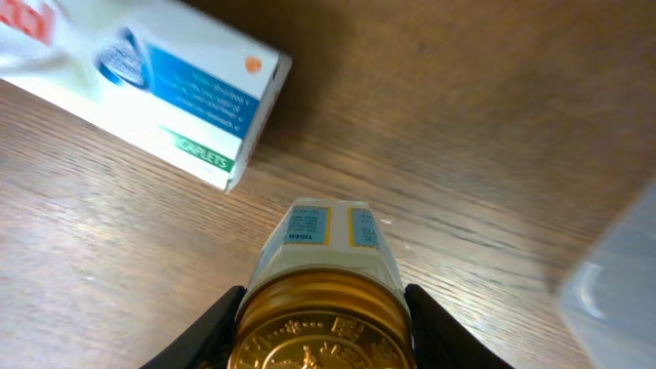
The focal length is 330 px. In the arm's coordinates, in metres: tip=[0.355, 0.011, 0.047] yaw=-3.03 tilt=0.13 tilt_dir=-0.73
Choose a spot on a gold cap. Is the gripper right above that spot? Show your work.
Gold cap: at (324, 321)
Going straight down, the gripper lands at: (338, 216)
Offset right in the image ≈ 0.001 m
Offset up in the image ≈ 0.013 m, after correcting for the viewing angle (in raw pixels, the point is below the landing spot)
Image right, in the arm's axes = (cos(yaw), sin(yaw)) = (cos(-3.03), sin(-3.03)) = (-0.994, -0.111)
Image up, in the arm's axes = (-sin(yaw), cos(yaw)) = (0.111, -0.994)
Move = offset right × image right + offset up × image up = 0.001 × (-0.994, -0.111) + 0.013 × (0.111, -0.994) = (0.000, -0.013) m
Goal = tip + move = (0.355, 0.011) + (0.000, -0.013) = (0.355, -0.002) m
Length of the move = √(0.000² + (-0.013)²) = 0.013 m
Lined up (within 0.02 m)? 0.013 < 0.02, so yes
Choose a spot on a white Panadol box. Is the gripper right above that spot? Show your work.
White Panadol box: at (135, 62)
Going straight down, the gripper lands at: (338, 216)
Offset right in the image ≈ -0.061 m
Offset up in the image ≈ 0.064 m
Image right, in the arm's axes = (cos(yaw), sin(yaw)) = (cos(-3.03), sin(-3.03)) = (-0.994, -0.111)
Image up, in the arm's axes = (-sin(yaw), cos(yaw)) = (0.111, -0.994)
Move = offset right × image right + offset up × image up = -0.061 × (-0.994, -0.111) + 0.064 × (0.111, -0.994) = (0.068, -0.057) m
Goal = tip + move = (0.355, 0.011) + (0.068, -0.057) = (0.423, -0.046) m
Length of the move = √(0.068² + (-0.057)²) = 0.089 m
Lined up (within 0.02 m)? 0.089 ≥ 0.02, so no
